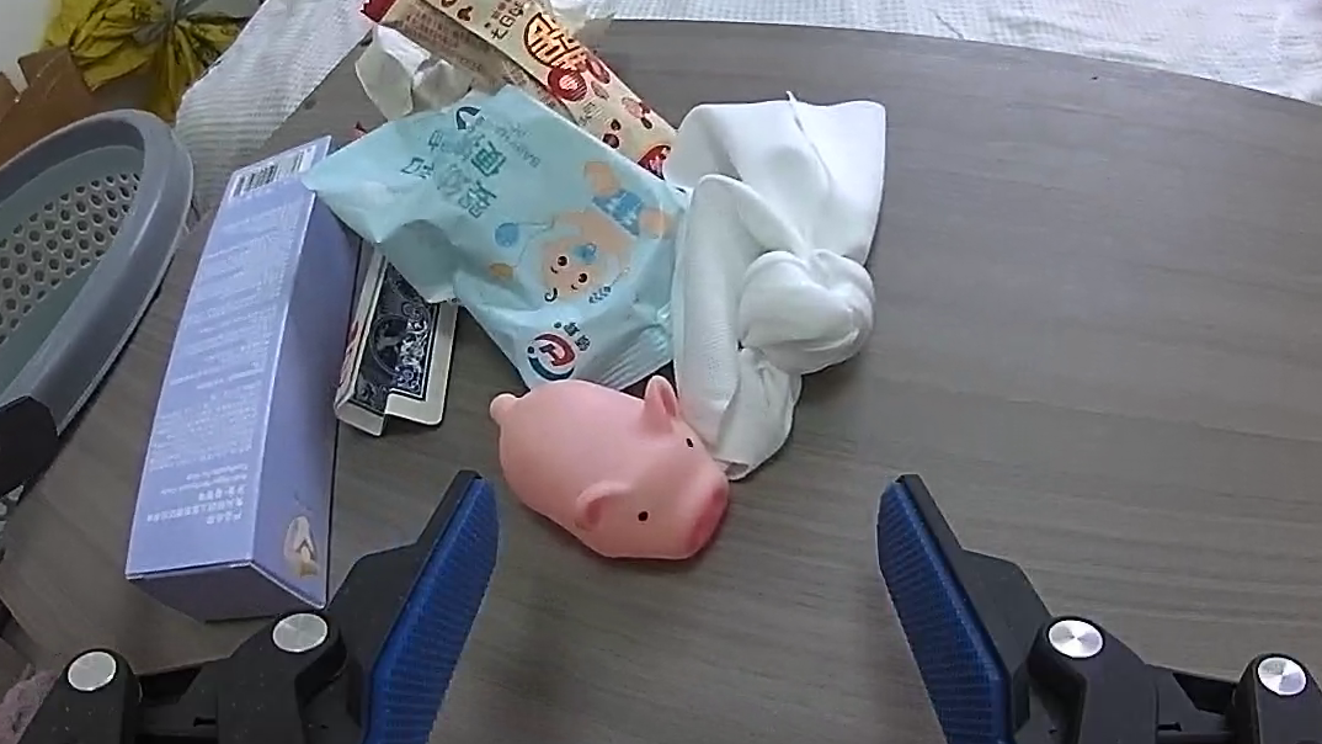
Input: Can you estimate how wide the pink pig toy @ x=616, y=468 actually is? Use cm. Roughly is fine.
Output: 4 cm
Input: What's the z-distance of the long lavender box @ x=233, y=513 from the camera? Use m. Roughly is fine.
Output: 0.14 m
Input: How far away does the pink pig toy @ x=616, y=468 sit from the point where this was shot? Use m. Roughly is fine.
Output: 0.14 m
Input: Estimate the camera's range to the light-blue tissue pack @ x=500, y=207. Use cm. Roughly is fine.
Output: 18 cm
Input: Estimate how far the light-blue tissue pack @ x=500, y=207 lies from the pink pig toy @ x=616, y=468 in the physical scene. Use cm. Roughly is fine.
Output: 7 cm
